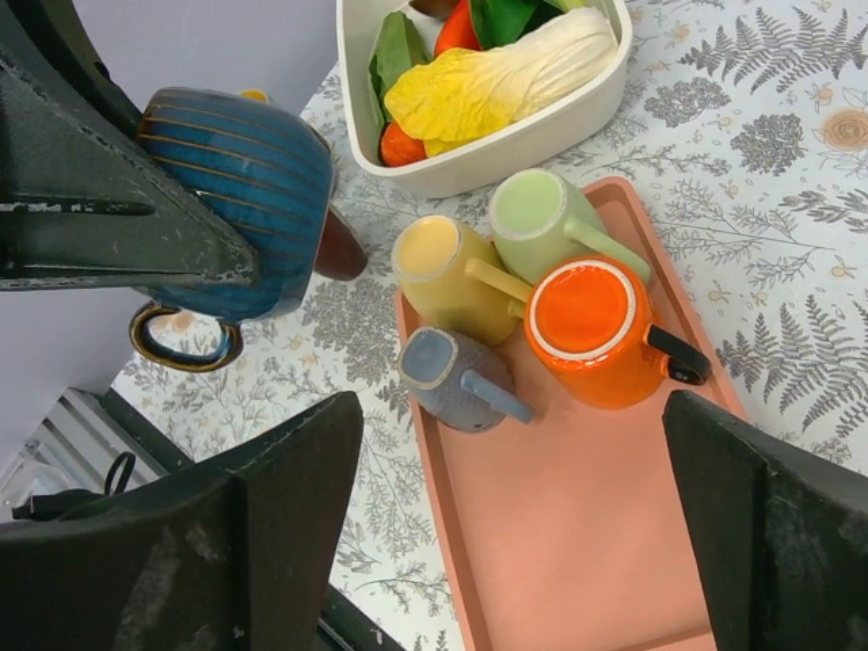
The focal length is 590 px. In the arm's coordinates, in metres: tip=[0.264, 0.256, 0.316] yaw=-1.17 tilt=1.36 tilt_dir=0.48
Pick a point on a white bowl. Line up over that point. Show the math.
White bowl: at (511, 149)
Going straight down, the gripper lands at: (677, 543)
Offset right in the image ≈ -0.093 m
Offset up in the image ≈ 0.325 m
Image right, in the arm's axes = (cos(yaw), sin(yaw)) = (cos(-1.17), sin(-1.17)) = (0.390, -0.921)
Image up, in the arm's axes = (-sin(yaw), cos(yaw)) = (0.921, 0.390)
Move = offset right * image right + offset up * image up = -0.093 * (0.390, -0.921) + 0.325 * (0.921, 0.390) = (0.263, 0.212) m
Target = tip + move = (0.264, 0.256) + (0.263, 0.212) = (0.527, 0.468) m
Length of the move = sqrt(0.263^2 + 0.212^2) = 0.338 m
Lined up already (within 0.02 m)? 0.338 >= 0.02, so no
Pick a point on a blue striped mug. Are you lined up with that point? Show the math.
Blue striped mug: at (244, 155)
Going straight down, the gripper lands at: (677, 543)
Offset right in the image ≈ -0.083 m
Offset up in the image ≈ 0.088 m
Image right, in the arm's axes = (cos(yaw), sin(yaw)) = (cos(-1.17), sin(-1.17)) = (0.390, -0.921)
Image up, in the arm's axes = (-sin(yaw), cos(yaw)) = (0.921, 0.390)
Move = offset right * image right + offset up * image up = -0.083 * (0.390, -0.921) + 0.088 * (0.921, 0.390) = (0.049, 0.111) m
Target = tip + move = (0.264, 0.256) + (0.049, 0.111) = (0.313, 0.367) m
Length of the move = sqrt(0.049^2 + 0.111^2) = 0.121 m
Lined up (within 0.02 m)? 0.121 >= 0.02, so no
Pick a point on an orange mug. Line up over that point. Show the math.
Orange mug: at (604, 346)
Going straight down, the gripper lands at: (677, 543)
Offset right in the image ≈ -0.016 m
Offset up in the image ≈ 0.102 m
Image right, in the arm's axes = (cos(yaw), sin(yaw)) = (cos(-1.17), sin(-1.17)) = (0.390, -0.921)
Image up, in the arm's axes = (-sin(yaw), cos(yaw)) = (0.921, 0.390)
Move = offset right * image right + offset up * image up = -0.016 * (0.390, -0.921) + 0.102 * (0.921, 0.390) = (0.088, 0.055) m
Target = tip + move = (0.264, 0.256) + (0.088, 0.055) = (0.352, 0.311) m
Length of the move = sqrt(0.088^2 + 0.055^2) = 0.104 m
Lined up already (within 0.02 m)? 0.104 >= 0.02, so no
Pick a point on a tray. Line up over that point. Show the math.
Tray: at (567, 552)
Going straight down, the gripper lands at: (677, 543)
Offset right in the image ≈ -0.074 m
Offset up in the image ≈ -0.005 m
Image right, in the arm's axes = (cos(yaw), sin(yaw)) = (cos(-1.17), sin(-1.17)) = (0.390, -0.921)
Image up, in the arm's axes = (-sin(yaw), cos(yaw)) = (0.921, 0.390)
Move = offset right * image right + offset up * image up = -0.074 * (0.390, -0.921) + (-0.005) * (0.921, 0.390) = (-0.033, 0.066) m
Target = tip + move = (0.264, 0.256) + (-0.033, 0.066) = (0.231, 0.322) m
Length of the move = sqrt((-0.033)^2 + 0.066^2) = 0.074 m
Lined up already (within 0.02 m)? 0.074 >= 0.02, so no
